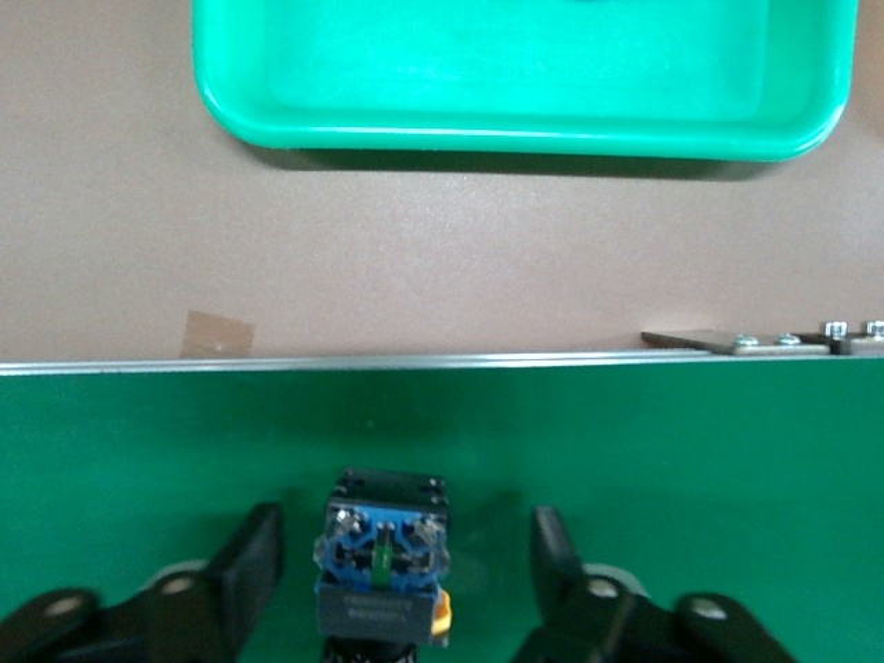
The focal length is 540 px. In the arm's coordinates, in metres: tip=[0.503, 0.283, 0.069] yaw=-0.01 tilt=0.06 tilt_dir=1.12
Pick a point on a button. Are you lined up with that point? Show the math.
Button: at (383, 546)
Going straight down, the gripper lands at: (410, 528)
Error right in the image ≈ -0.005 m
Error up in the image ≈ 0.009 m (measured parallel to the ground, though from here the point appears below the landing spot)
Image right, in the arm's axes = (cos(yaw), sin(yaw)) = (cos(-0.01), sin(-0.01)) = (1.000, -0.010)
Image up, in the arm's axes = (-sin(yaw), cos(yaw)) = (0.010, 1.000)
Move = error right · image right + error up · image up = -0.005 · (1.000, -0.010) + 0.009 · (0.010, 1.000) = (-0.005, 0.009) m
Target = tip + move = (0.503, 0.283) + (-0.005, 0.009) = (0.498, 0.292) m
Distance to move = √((-0.005)² + 0.009²) = 0.010 m
Lined up (within 0.02 m)? 0.010 < 0.02, so yes
